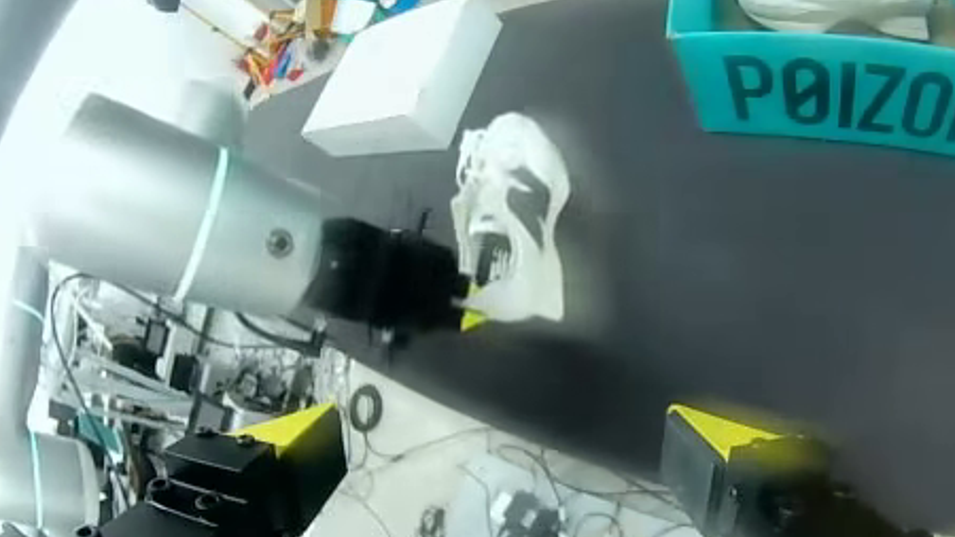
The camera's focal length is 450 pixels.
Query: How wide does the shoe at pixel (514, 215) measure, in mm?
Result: Approximately 118 millimeters.
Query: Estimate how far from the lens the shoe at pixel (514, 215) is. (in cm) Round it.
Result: It's about 47 centimeters away.
